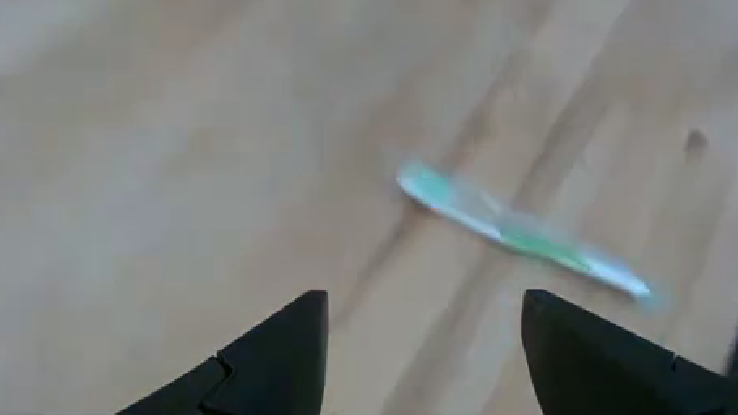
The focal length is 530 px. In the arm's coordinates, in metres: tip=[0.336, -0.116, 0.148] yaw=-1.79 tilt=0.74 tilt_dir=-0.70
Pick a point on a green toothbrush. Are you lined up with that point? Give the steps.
Green toothbrush: at (523, 235)
Where the gripper would land, going straight down: (270, 343)
Error right in the image ≈ 0.142 m
Error up in the image ≈ 0.063 m
Image right, in the arm's axes = (cos(yaw), sin(yaw)) = (cos(-1.79), sin(-1.79)) = (-0.217, -0.976)
Image up, in the arm's axes = (-sin(yaw), cos(yaw)) = (0.976, -0.217)
Move = error right × image right + error up × image up = 0.142 × (-0.217, -0.976) + 0.063 × (0.976, -0.217) = (0.031, -0.152) m
Goal = tip + move = (0.336, -0.116) + (0.031, -0.152) = (0.367, -0.268) m
Length of the move = √(0.031² + (-0.152)²) = 0.155 m
Lined up (within 0.02 m)? 0.155 ≥ 0.02, so no
